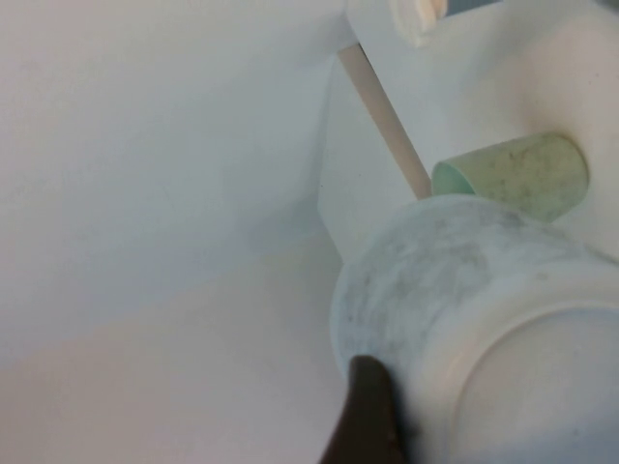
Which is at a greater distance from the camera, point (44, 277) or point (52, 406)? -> Point (52, 406).
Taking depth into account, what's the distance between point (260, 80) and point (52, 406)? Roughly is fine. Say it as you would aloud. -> Twenty-six inches.
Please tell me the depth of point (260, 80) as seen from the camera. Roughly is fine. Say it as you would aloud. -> Twenty-five inches.
